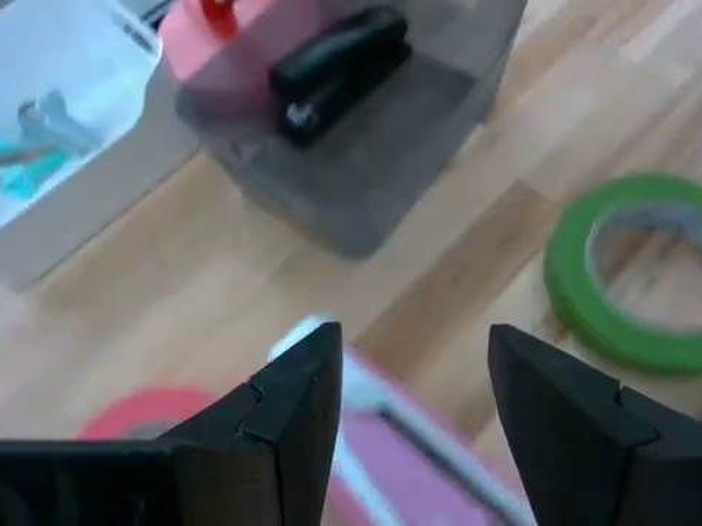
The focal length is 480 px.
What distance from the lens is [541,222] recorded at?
0.306 m

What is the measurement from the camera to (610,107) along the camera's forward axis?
339mm

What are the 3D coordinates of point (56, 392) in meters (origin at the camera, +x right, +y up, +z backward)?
(-0.184, -0.081, -0.301)

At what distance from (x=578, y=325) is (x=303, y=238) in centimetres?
18.0

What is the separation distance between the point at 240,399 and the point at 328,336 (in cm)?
2.9

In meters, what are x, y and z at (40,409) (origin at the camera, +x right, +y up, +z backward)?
(-0.192, -0.091, -0.298)

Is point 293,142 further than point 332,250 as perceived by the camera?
Yes

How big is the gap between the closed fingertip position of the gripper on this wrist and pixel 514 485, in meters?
0.158

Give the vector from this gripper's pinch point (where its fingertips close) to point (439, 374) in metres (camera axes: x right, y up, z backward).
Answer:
(0.037, -0.045, -0.165)

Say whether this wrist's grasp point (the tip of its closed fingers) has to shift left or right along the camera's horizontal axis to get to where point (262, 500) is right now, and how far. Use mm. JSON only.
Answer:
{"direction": "left", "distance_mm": 25}

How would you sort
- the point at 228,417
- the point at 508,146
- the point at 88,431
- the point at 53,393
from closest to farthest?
the point at 228,417
the point at 88,431
the point at 53,393
the point at 508,146

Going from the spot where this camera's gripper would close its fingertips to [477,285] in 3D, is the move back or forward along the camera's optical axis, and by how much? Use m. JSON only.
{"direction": "forward", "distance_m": 0.185}

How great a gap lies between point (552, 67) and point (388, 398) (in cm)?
28.7

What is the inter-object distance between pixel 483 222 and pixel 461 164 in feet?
0.161

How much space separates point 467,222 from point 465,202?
0.016 m

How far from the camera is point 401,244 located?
12.32 inches

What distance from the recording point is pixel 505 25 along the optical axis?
1.011ft

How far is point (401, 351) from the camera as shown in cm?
28.2

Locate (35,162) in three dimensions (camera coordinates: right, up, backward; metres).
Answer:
(-0.234, 0.074, -0.359)

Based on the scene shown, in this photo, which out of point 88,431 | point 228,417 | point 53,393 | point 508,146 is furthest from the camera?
point 508,146

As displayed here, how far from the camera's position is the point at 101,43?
38.4 cm

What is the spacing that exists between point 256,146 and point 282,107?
3.9 centimetres

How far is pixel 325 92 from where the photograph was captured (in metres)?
0.340

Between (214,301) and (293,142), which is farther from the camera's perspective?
(293,142)

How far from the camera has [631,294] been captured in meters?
0.277

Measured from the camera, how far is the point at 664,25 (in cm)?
36.7

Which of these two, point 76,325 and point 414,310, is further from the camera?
point 76,325
